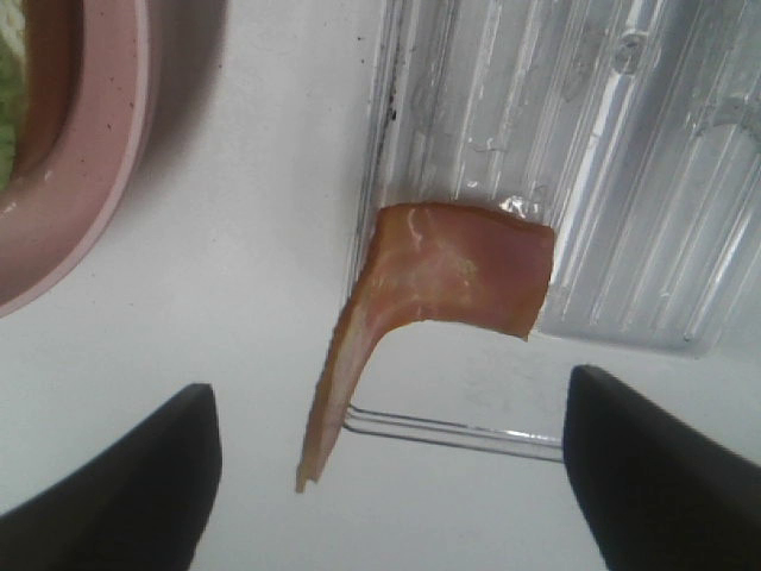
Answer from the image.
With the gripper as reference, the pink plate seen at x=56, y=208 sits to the left.
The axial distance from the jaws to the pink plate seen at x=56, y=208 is 7.7cm.
